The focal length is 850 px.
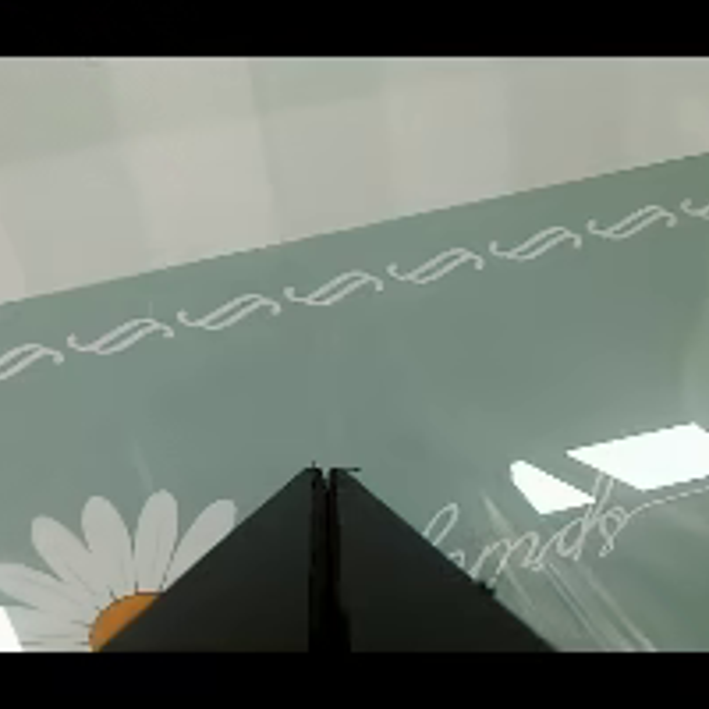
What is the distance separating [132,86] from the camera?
0.246 metres

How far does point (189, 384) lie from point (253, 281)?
4.1 cm

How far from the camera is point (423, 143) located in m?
0.272

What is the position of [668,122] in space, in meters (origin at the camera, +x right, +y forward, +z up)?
(0.106, 0.290, 0.078)

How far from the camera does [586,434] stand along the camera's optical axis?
32.5 cm

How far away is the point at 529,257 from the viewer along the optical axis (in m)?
0.295

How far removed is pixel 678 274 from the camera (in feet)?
1.021

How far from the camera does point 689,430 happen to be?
1.101 feet

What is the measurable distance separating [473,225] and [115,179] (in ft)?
0.382

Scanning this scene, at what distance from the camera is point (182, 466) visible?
0.292 m

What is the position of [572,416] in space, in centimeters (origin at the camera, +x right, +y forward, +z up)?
(8.2, 32.1, -2.3)

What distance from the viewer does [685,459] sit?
0.340 m

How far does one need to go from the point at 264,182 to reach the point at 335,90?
0.115ft

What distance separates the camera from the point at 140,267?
0.265 meters

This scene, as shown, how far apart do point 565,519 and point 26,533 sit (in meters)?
0.201

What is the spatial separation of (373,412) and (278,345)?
4.3 centimetres

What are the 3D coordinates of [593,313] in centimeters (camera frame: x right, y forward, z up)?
(8.6, 30.9, 1.5)

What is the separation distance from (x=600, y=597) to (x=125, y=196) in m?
0.247
